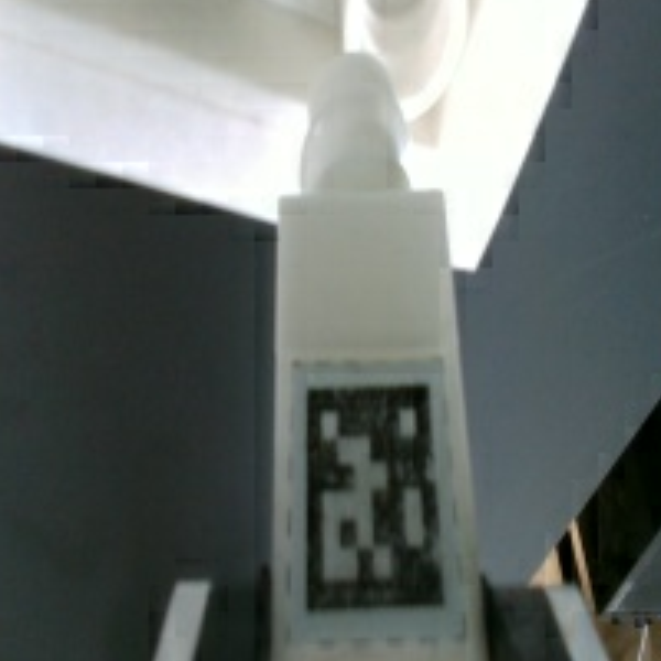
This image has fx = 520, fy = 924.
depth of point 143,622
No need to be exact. 35 cm
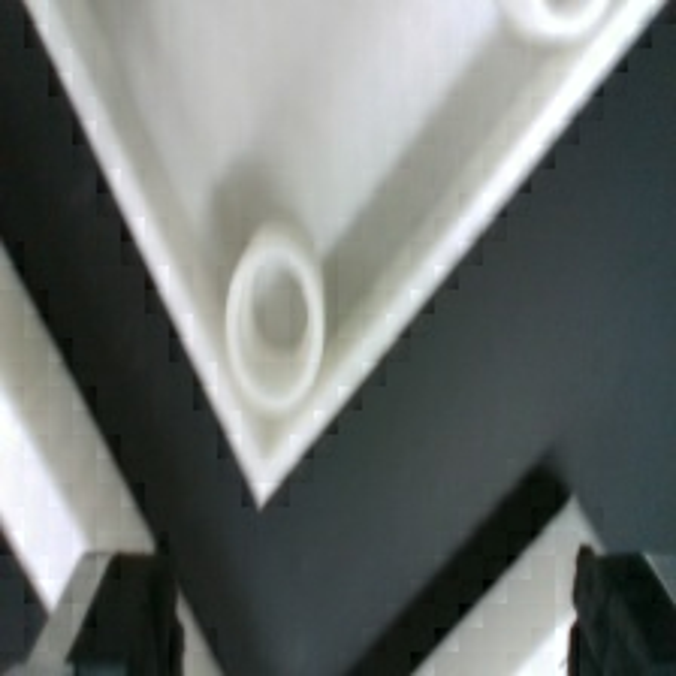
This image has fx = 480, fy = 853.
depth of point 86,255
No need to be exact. 18 cm
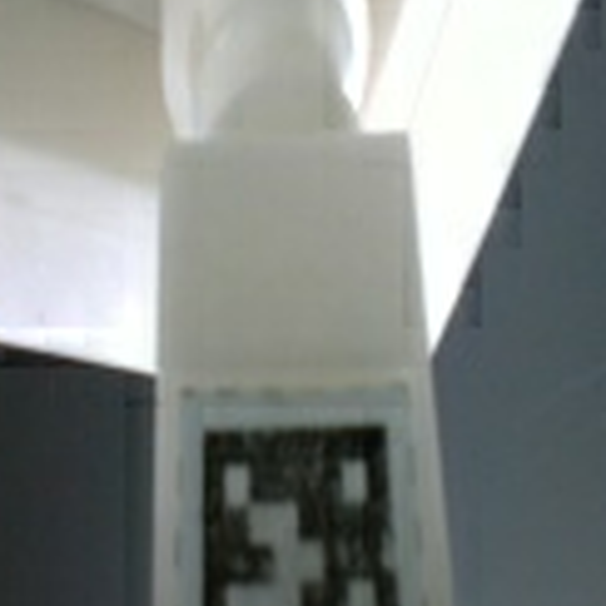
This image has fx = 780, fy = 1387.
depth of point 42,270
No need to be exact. 13 cm
